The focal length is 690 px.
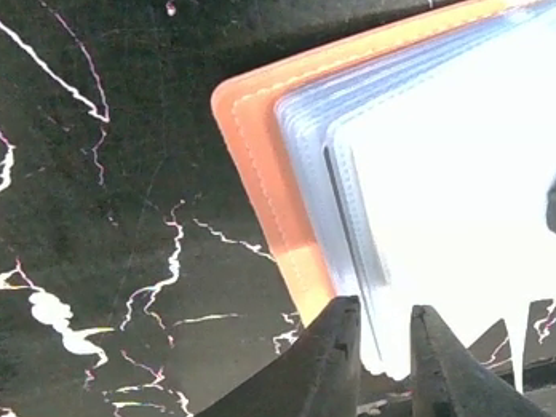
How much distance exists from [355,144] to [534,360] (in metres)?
0.151

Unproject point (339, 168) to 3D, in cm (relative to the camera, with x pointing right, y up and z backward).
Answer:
(1.3, 0.8, -14.1)

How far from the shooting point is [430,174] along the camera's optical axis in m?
0.146

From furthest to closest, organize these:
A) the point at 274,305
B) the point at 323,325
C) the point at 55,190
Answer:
1. the point at 274,305
2. the point at 55,190
3. the point at 323,325

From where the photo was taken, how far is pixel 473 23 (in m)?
0.130

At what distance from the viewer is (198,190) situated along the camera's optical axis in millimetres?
155

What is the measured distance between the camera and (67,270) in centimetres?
16.7

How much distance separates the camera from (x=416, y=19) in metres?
0.129

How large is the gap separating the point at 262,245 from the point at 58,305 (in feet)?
0.168

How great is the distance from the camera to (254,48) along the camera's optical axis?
0.429ft

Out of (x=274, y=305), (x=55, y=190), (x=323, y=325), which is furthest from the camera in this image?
(x=274, y=305)

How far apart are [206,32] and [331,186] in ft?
0.134

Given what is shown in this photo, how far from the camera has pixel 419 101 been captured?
132 mm

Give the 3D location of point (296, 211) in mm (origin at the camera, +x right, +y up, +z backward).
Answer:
(5, -1, -157)

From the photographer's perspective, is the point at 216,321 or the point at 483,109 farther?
the point at 216,321

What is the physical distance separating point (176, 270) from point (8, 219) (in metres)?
0.039

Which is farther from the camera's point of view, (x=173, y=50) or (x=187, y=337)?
(x=187, y=337)

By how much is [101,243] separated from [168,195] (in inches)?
0.81

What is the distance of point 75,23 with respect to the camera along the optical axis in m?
0.123

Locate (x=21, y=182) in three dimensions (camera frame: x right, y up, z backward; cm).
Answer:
(-5.0, 0.5, -14.7)

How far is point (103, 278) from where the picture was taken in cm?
17.1

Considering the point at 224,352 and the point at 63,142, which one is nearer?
the point at 63,142

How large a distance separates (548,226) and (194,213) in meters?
0.085
